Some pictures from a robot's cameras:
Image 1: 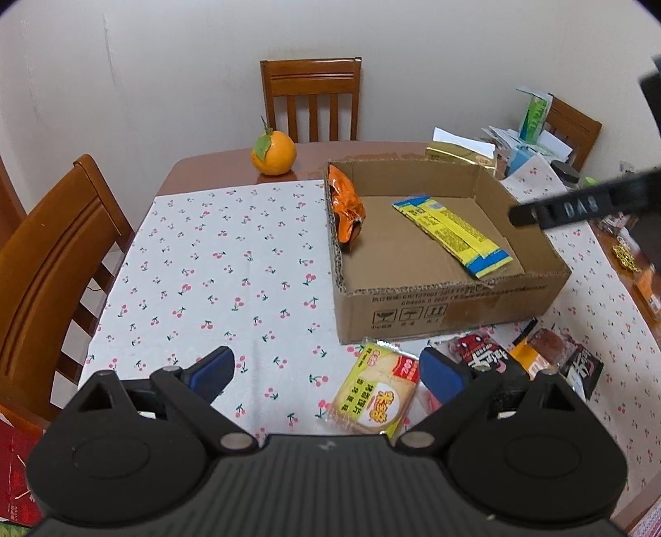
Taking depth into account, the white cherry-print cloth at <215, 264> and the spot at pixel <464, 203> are 380 millimetres apart.
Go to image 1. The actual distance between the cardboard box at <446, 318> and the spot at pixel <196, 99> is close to 1256 millimetres.
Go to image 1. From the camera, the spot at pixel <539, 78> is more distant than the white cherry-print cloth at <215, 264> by 640 millimetres.
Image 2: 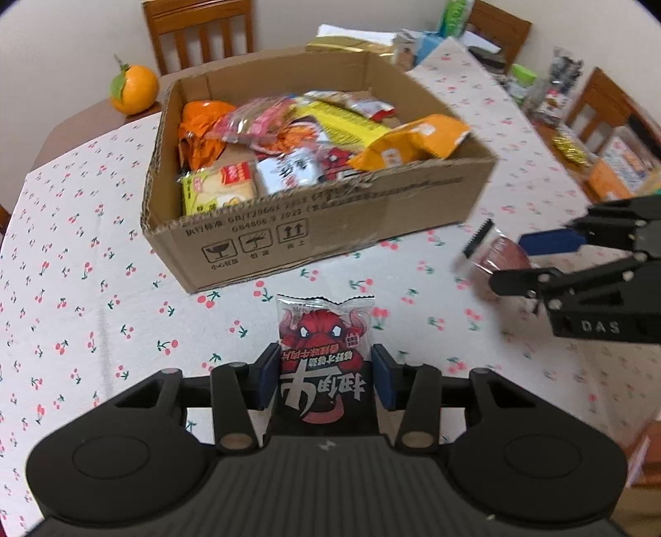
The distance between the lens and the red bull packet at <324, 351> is 143 millimetres.
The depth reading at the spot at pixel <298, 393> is 134 millimetres.
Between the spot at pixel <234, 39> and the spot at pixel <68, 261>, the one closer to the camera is the spot at pixel <68, 261>.
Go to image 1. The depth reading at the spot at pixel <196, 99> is 1024 millimetres.
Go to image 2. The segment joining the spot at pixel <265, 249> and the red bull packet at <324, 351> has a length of 87 millimetres.
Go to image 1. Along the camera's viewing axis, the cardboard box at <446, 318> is 271 millimetres out.
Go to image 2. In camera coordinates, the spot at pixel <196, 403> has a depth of 89 millimetres.
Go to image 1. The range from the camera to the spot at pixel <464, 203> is 445 millimetres.
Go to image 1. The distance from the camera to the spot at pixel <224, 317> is 310 millimetres.
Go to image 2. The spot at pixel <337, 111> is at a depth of 292 millimetres.
